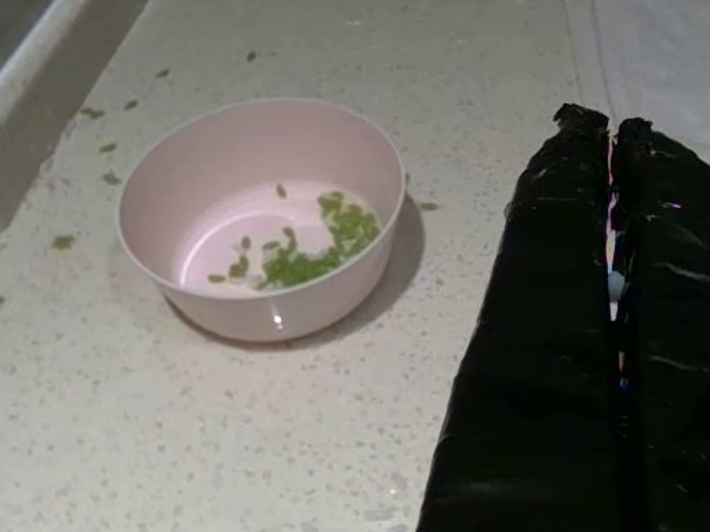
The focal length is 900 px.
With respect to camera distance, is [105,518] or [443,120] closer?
[105,518]

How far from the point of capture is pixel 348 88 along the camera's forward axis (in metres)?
0.504

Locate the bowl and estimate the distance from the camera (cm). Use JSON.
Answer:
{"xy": [261, 221], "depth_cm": 43.7}

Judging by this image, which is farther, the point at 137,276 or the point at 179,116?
the point at 179,116

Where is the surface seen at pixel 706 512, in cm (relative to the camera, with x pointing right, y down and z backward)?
(3.2, 2.2, -7.7)

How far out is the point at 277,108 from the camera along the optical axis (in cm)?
43.0

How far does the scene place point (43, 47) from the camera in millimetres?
488

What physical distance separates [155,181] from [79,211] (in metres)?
0.064

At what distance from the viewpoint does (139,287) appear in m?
0.424

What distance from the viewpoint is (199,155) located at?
16.91 inches

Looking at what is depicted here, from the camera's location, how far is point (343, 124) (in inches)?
16.63

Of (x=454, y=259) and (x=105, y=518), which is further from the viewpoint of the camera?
(x=454, y=259)

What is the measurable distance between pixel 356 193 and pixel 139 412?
0.135 m

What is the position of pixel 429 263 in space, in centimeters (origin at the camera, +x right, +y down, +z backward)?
(3.6, 0.0, -41.2)

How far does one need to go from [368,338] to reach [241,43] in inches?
9.22

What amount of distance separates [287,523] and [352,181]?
0.535 ft

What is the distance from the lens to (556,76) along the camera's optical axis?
49.2 centimetres

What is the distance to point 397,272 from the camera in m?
0.413
